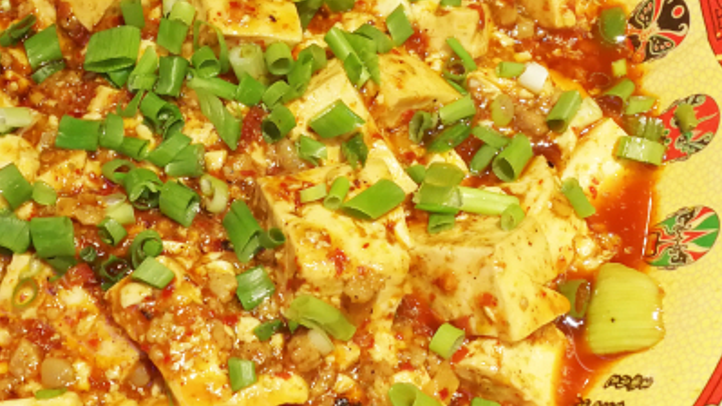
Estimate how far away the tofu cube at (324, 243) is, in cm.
31.7
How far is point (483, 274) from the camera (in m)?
0.289
